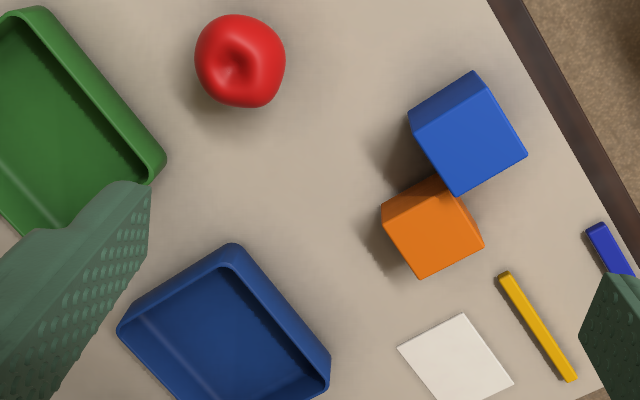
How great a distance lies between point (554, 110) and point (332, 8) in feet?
0.514

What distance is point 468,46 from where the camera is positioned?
0.380 meters

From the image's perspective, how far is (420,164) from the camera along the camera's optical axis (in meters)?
0.413

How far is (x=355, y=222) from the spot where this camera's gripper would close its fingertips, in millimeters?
283

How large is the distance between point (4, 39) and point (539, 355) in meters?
0.441

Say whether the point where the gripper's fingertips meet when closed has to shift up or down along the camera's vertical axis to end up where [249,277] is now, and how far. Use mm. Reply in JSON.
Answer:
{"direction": "down", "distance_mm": 39}

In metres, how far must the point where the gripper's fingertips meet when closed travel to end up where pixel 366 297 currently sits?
0.313

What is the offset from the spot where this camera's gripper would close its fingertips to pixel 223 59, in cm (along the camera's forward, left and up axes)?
(19.4, 6.7, 9.5)

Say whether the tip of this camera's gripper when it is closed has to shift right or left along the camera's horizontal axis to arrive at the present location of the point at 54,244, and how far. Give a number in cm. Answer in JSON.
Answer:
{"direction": "left", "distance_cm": 6.2}

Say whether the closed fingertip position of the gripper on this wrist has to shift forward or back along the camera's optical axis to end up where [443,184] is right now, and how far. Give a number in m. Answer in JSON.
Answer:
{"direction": "forward", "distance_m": 0.239}

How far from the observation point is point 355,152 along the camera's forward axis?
0.413 meters

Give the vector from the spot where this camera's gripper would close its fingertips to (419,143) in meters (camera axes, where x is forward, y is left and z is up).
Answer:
(0.205, -0.046, 0.049)

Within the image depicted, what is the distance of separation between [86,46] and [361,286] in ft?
0.830

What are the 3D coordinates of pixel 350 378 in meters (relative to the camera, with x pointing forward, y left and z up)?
(0.489, -0.025, -0.144)

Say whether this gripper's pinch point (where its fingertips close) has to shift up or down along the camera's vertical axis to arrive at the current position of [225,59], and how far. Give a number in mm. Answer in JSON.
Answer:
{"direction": "up", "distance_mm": 95}

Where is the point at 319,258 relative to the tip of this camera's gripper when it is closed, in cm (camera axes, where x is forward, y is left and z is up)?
(29.6, 1.3, -2.7)

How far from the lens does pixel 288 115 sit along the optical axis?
0.406m

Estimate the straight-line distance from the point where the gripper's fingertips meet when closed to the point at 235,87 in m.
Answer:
0.221

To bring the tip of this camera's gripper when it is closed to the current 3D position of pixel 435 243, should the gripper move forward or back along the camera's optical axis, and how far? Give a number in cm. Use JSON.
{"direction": "forward", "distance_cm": 24.6}

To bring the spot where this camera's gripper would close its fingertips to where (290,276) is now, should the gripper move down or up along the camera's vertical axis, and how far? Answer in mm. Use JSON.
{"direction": "down", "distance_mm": 42}
